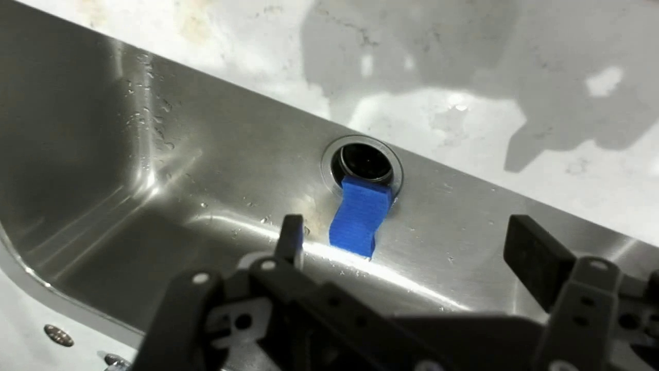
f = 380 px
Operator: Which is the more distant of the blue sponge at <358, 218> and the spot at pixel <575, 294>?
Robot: The more distant is the blue sponge at <358, 218>.
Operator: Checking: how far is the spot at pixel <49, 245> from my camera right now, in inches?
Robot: About 19.2 in from the camera.
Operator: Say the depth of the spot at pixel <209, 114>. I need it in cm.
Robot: 52.3 cm or so.
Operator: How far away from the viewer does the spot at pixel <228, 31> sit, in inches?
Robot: The camera is 7.8 in from the spot at pixel <228, 31>.
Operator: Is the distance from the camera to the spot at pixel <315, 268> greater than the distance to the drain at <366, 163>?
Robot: Yes.
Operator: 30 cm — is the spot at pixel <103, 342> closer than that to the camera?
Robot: No.
